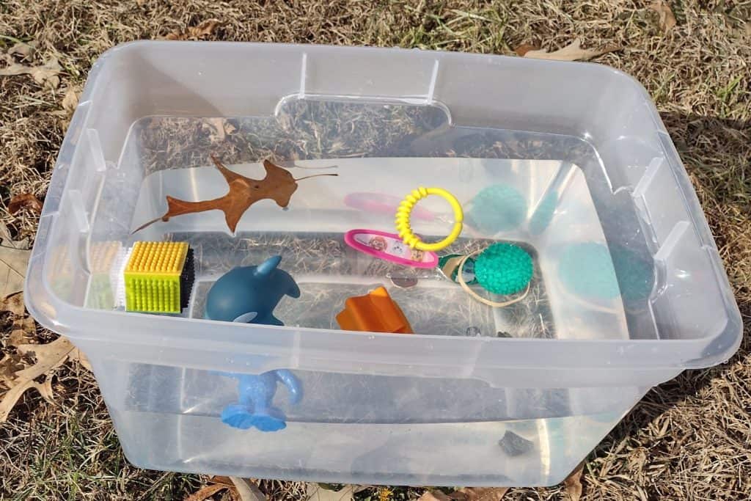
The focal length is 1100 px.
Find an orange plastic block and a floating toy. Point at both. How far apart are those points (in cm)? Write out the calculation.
Orange plastic block: pixel (373, 314), depth ≈ 85.7 cm
Floating toy: pixel (250, 293), depth ≈ 81.6 cm
Difference in the image plane ≈ 9.3 cm
Depth difference = 85.7 - 81.6 = 4.1 cm
Distance = √(difference in the image plane² + depth difference²) = √(9.3² + 4.1²) = 10.2 cm
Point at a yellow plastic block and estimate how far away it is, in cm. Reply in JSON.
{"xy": [155, 276], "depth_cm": 81.4}
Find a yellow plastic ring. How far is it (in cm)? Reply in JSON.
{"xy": [408, 211], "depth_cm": 92.2}
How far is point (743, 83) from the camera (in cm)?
102.3
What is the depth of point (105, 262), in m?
0.821
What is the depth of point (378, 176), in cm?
93.6
